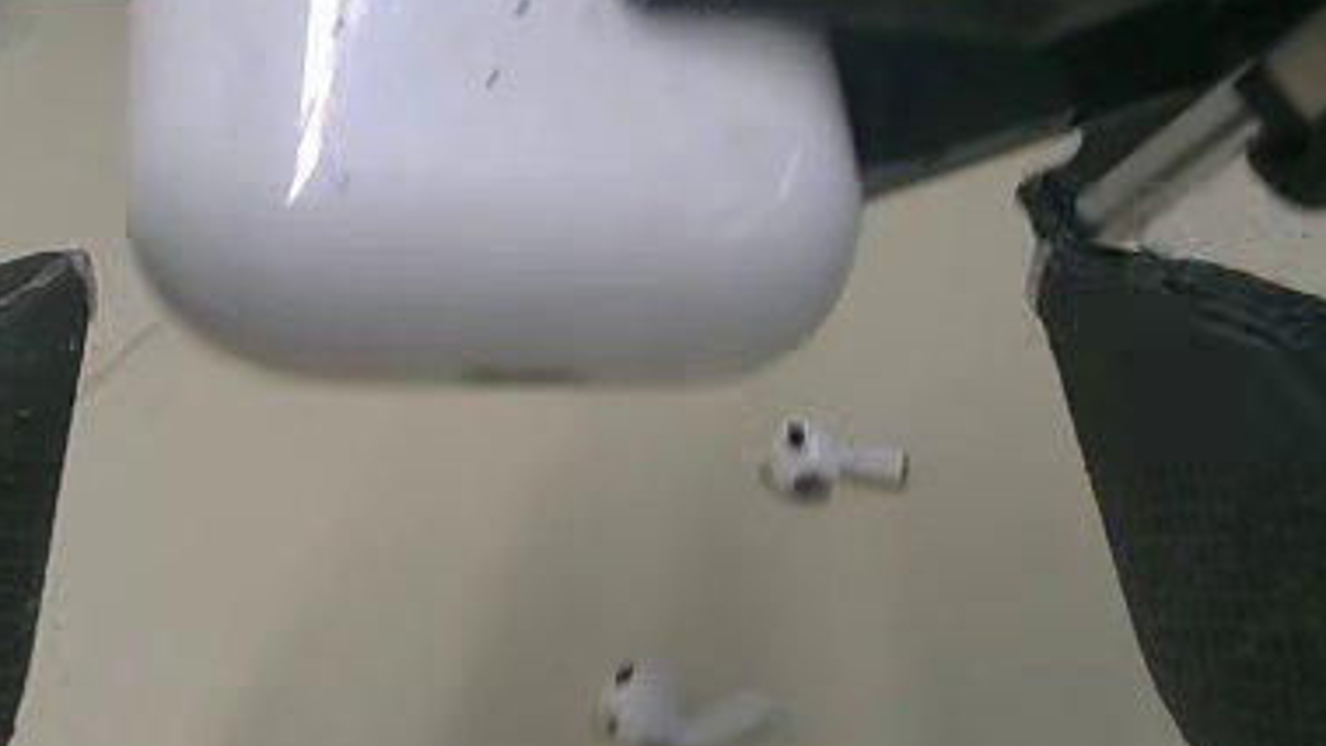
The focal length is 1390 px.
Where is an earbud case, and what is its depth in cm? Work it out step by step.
Location: (463, 148)
Opposite edges: (131, 88), (841, 97)
Size in pixels = sqrt((841 - 131)**2 + (97 - 88)**2) = 710 px
Physical size ~ 4.9 cm
Distance = focal length * physical size / size in pixels = 1390 * 4.9 / 710 = 9.6 cm
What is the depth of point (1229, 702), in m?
0.077
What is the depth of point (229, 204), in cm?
9.0
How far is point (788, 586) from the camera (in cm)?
27.2
